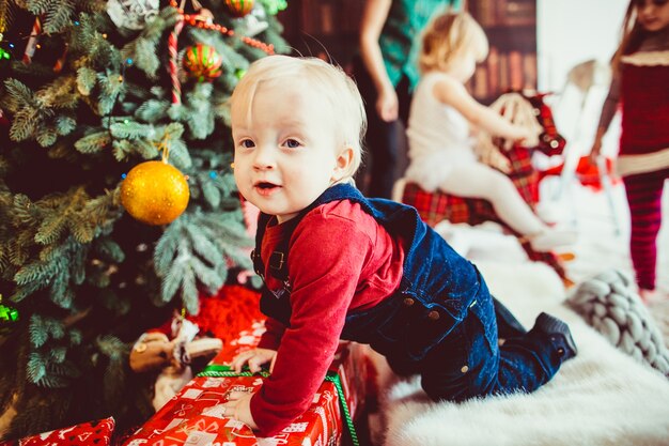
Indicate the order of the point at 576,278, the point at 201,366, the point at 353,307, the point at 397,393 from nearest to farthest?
the point at 353,307, the point at 397,393, the point at 201,366, the point at 576,278

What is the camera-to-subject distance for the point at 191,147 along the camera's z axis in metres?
1.16

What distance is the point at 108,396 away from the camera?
93 centimetres

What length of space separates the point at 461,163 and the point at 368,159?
102cm

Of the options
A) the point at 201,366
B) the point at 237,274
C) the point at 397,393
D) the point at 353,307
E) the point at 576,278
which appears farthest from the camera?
the point at 576,278

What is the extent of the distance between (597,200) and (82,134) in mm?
2842

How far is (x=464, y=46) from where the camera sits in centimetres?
148

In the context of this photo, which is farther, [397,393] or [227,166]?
[227,166]

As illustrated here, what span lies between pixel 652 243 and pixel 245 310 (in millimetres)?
1246

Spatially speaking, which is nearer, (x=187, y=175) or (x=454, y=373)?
(x=454, y=373)

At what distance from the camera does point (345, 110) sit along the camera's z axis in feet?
2.22

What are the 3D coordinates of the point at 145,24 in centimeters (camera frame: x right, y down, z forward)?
(-41, -44, 95)

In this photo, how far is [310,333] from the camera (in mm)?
589

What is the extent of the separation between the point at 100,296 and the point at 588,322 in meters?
1.15

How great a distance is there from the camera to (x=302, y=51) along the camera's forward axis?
266 cm

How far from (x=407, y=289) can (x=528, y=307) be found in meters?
0.54

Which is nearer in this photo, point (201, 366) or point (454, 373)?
point (454, 373)

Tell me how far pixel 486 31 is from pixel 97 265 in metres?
2.69

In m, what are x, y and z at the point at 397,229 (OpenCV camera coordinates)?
(0.11, 0.01, 0.73)

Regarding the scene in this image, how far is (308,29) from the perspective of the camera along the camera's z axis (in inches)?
113

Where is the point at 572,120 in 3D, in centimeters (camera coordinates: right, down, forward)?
(143, -62, 259)

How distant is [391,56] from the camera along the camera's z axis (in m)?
1.84

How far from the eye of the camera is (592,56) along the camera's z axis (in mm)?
2395
